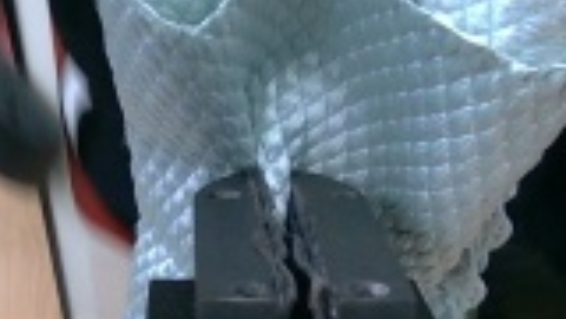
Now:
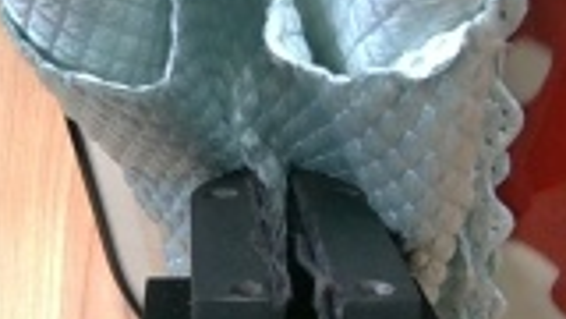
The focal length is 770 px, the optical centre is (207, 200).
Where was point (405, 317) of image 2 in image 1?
on the gripper
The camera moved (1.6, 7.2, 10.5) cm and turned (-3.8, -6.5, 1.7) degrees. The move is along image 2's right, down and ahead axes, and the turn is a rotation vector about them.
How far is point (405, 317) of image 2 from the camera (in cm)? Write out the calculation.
In image 1: it moves with the camera, so can't triangulate
Estimated depth: about 7.4 cm
